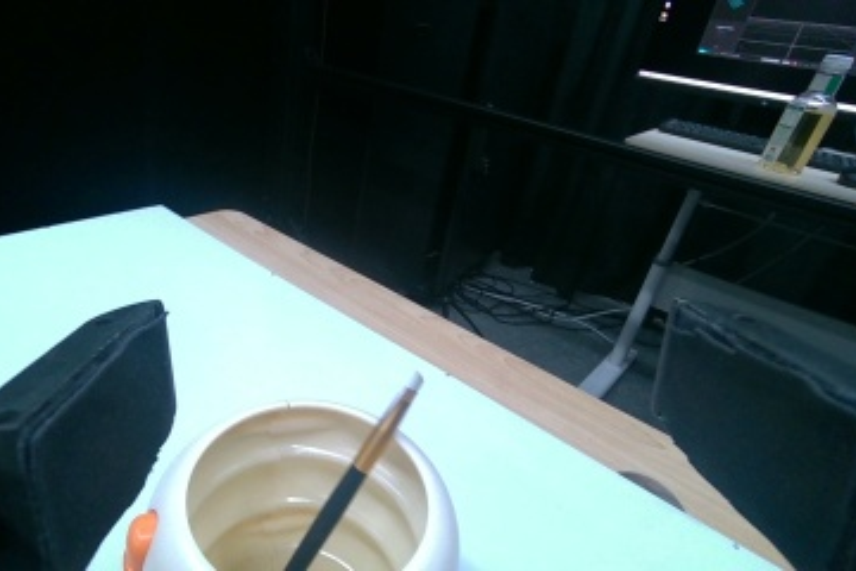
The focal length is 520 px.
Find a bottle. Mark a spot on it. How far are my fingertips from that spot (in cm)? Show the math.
Where the fingertips would meet: pixel (405, 325), depth: about 11.2 cm
Bottle: pixel (809, 113), depth: about 93.6 cm
Forward = object depth - fingertip depth = 93.6 - 11.2 = 82.4 cm
Right of the fingertips: about 80.5 cm
Down from the fingertips: about -32.7 cm
Total distance = sqrt(forward^2 + right^2 + down^2) = sqrt(82.4^2 + 80.5^2 + (-32.7)^2) = 119.7 cm
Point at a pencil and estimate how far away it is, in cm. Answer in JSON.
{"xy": [386, 429], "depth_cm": 19.3}
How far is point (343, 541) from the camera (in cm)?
23.4
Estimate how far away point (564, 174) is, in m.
1.927
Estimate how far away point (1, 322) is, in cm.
37.1
